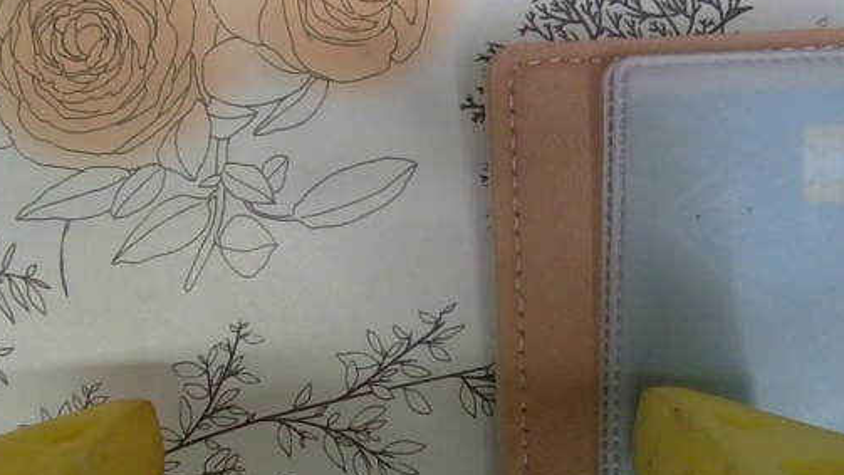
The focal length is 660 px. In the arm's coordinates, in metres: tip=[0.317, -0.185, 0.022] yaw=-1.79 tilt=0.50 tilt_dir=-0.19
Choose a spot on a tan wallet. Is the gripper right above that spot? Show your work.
Tan wallet: at (544, 86)
Where the gripper would land: (398, 410)
Error right in the image ≈ 0.022 m
Error up in the image ≈ 0.049 m
Image right, in the arm's axes = (cos(yaw), sin(yaw)) = (cos(-1.79), sin(-1.79)) = (-0.217, -0.976)
Image up, in the arm's axes = (-sin(yaw), cos(yaw)) = (0.976, -0.217)
Move = error right · image right + error up · image up = 0.022 · (-0.217, -0.976) + 0.049 · (0.976, -0.217) = (0.043, -0.032) m
Goal = tip + move = (0.317, -0.185) + (0.043, -0.032) = (0.360, -0.217) m
Length of the move = √(0.043² + (-0.032)²) = 0.054 m
Lined up (within 0.02 m)? 0.054 ≥ 0.02, so no
